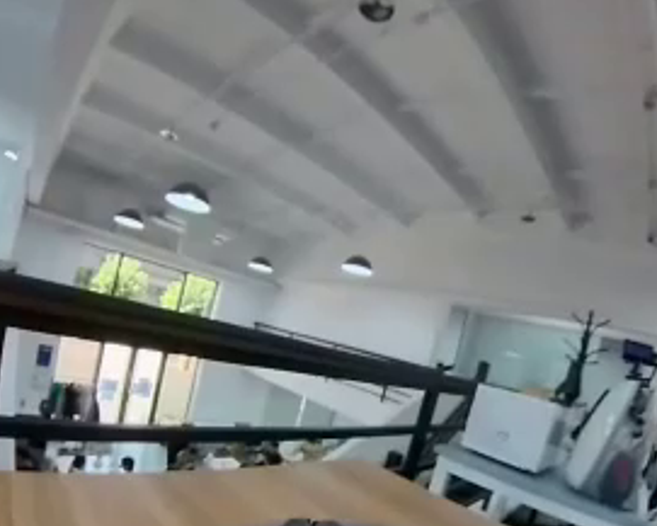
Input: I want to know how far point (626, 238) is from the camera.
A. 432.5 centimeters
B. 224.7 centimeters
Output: A
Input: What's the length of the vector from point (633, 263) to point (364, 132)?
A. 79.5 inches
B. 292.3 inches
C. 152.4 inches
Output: C
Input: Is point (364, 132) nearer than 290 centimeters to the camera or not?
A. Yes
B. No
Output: B
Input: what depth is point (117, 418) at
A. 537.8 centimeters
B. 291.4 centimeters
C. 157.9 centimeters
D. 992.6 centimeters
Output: A
